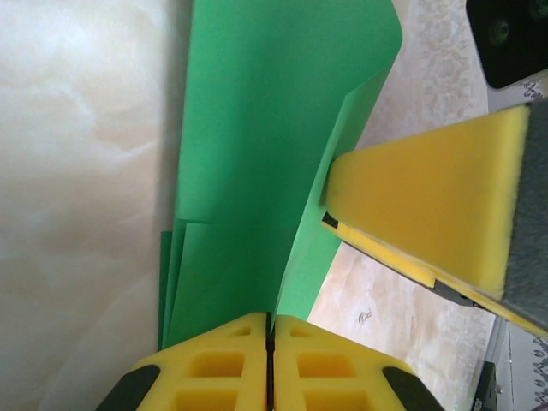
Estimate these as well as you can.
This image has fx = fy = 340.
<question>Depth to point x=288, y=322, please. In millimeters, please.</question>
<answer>around 84 millimeters</answer>
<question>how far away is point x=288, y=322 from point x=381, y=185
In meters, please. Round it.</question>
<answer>around 0.04 meters</answer>
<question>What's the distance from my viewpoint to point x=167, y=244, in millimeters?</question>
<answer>around 83 millimeters</answer>
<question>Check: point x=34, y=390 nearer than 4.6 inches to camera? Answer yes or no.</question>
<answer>yes</answer>
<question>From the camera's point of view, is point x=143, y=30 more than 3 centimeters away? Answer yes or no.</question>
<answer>yes</answer>
